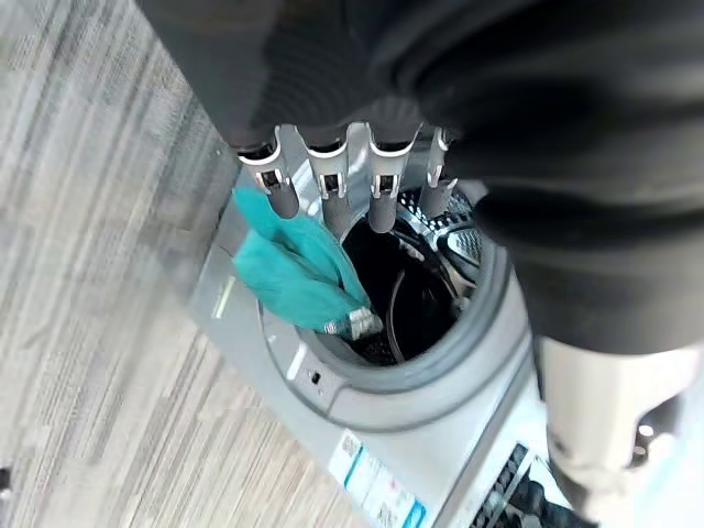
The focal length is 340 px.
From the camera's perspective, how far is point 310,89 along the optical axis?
0.240 feet

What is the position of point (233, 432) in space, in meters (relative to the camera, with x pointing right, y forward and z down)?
(-0.350, 0.957, 0.416)

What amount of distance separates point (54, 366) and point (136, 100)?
1.582 feet

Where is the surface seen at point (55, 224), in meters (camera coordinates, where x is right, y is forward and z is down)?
(-0.471, 0.533, -0.090)

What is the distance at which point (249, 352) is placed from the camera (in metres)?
0.52

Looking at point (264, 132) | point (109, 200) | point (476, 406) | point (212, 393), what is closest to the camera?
point (264, 132)

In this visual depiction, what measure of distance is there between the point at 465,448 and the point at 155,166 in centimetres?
62.2

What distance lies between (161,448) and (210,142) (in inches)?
28.15

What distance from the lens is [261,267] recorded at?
47.4 centimetres

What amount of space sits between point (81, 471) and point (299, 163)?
0.80 meters

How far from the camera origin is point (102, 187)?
0.55 m

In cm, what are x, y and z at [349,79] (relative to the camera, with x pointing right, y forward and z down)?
(-0.2, 6.6, -3.9)

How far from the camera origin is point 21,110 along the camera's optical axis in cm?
45.6

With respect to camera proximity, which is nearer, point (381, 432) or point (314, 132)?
point (314, 132)

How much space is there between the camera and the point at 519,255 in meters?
0.06

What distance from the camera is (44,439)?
2.148 ft

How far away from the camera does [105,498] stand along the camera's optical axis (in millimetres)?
794

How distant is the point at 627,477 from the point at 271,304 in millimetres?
441

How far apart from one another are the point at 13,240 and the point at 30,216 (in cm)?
4.3

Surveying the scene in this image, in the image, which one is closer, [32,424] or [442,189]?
[442,189]

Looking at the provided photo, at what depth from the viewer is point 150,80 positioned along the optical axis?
0.53 metres

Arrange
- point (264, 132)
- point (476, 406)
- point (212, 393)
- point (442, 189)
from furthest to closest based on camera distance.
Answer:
1. point (212, 393)
2. point (476, 406)
3. point (442, 189)
4. point (264, 132)

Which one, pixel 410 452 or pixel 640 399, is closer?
pixel 640 399
